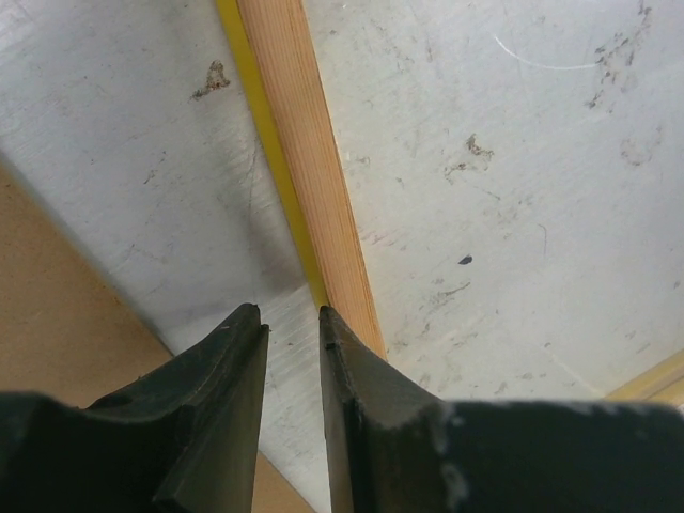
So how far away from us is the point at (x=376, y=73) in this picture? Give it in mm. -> 140 mm
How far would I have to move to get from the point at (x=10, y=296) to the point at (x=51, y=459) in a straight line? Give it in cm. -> 11 cm
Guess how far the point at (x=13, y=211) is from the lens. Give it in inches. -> 4 in
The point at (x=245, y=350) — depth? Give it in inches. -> 4 in
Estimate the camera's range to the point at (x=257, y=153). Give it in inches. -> 5 in
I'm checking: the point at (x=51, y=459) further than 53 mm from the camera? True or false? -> false
